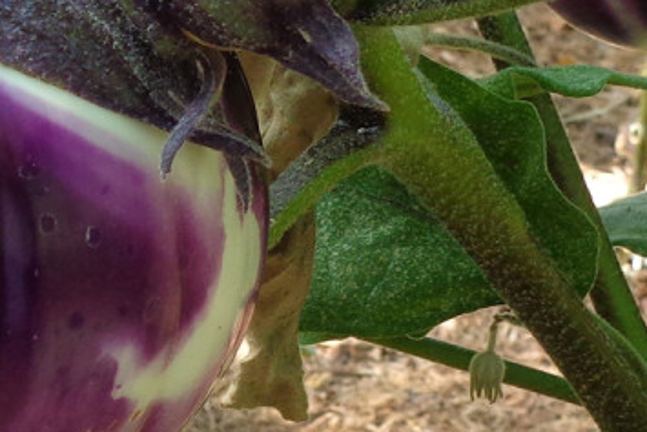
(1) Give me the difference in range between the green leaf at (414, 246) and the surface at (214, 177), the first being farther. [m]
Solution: 0.140
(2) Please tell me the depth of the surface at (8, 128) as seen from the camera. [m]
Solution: 0.371
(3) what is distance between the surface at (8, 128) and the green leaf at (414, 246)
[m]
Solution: 0.177
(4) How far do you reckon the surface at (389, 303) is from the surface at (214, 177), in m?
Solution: 0.147
